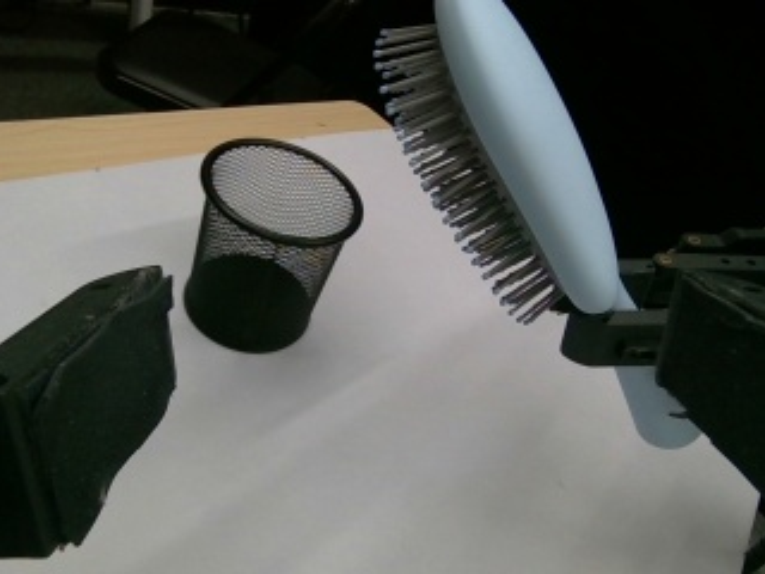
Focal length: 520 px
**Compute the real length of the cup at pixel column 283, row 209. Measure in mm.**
Judging from the image, the cup at pixel column 283, row 209 is about 128 millimeters long.

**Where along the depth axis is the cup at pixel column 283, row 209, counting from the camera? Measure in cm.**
The distance between the lens and the cup at pixel column 283, row 209 is 33.9 centimeters.

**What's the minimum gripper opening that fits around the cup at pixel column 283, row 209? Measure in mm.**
A grasp on the cup at pixel column 283, row 209 requires a jaw opening of about 75 millimeters.

